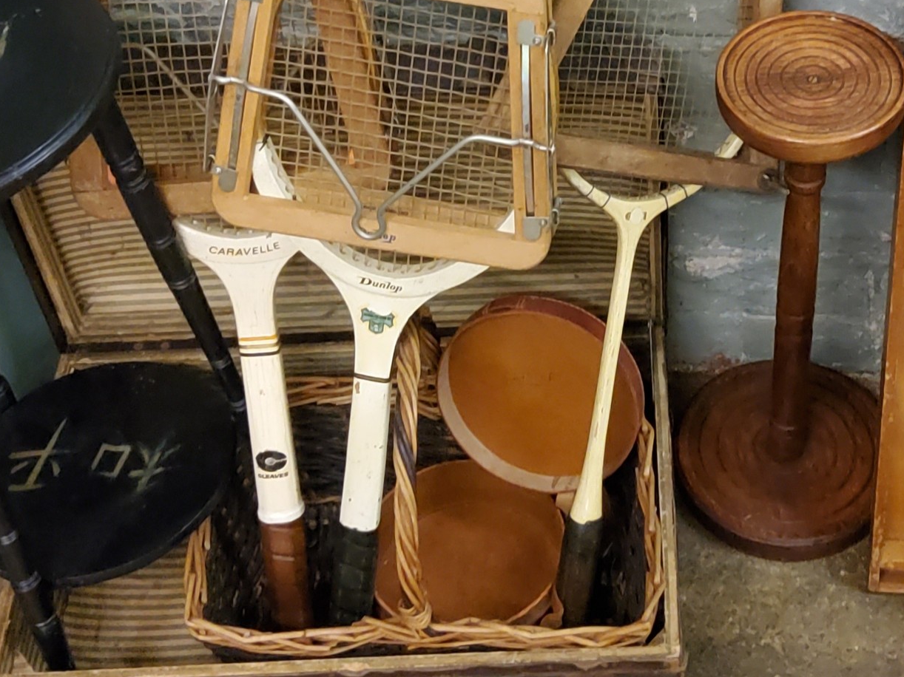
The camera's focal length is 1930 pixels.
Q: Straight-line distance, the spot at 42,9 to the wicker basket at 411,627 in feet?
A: 1.6 ft
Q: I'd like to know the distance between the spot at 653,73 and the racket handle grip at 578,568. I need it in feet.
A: 1.2 ft
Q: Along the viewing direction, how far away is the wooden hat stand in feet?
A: 5.0 ft
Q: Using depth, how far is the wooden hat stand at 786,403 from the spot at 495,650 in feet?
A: 1.0 ft
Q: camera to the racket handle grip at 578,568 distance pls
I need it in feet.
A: 4.7 ft
